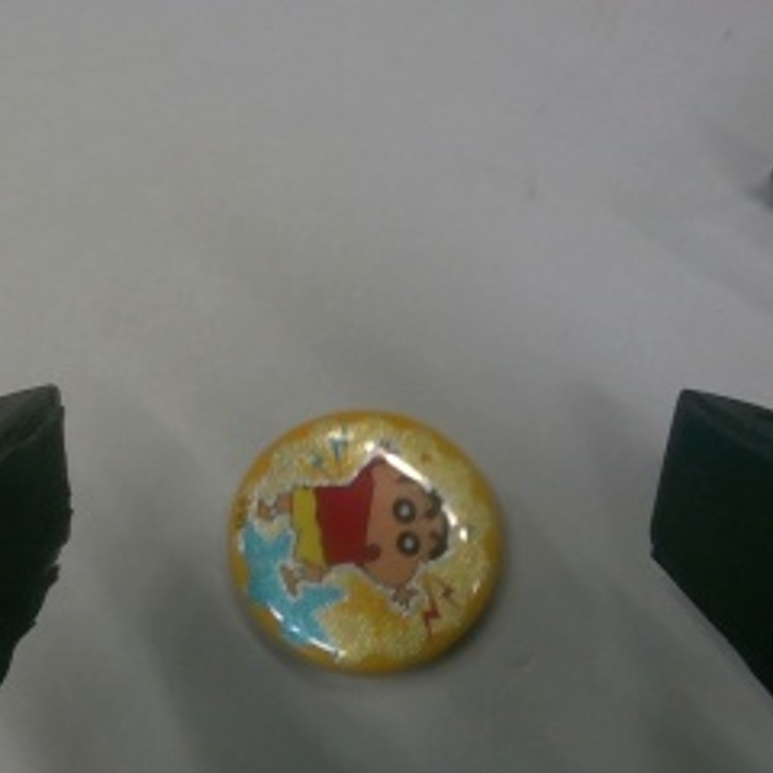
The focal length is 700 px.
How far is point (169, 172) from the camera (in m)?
0.166
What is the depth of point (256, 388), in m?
0.135
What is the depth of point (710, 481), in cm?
8.0
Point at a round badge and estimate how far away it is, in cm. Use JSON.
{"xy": [362, 526], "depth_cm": 11.4}
